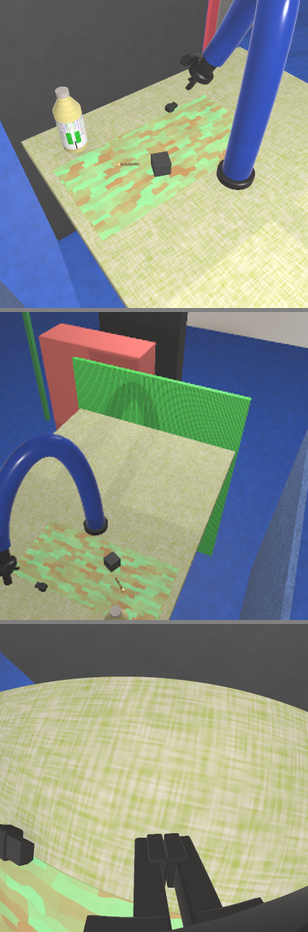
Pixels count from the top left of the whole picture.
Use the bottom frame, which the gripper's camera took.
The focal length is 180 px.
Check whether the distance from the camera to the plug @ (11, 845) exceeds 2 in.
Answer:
Yes.
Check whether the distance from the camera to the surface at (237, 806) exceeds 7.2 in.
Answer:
No.
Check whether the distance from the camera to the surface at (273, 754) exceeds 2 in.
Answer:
Yes.
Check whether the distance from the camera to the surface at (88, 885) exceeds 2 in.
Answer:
Yes.
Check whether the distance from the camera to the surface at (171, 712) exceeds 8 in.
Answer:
No.
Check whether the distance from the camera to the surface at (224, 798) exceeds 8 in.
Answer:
No.
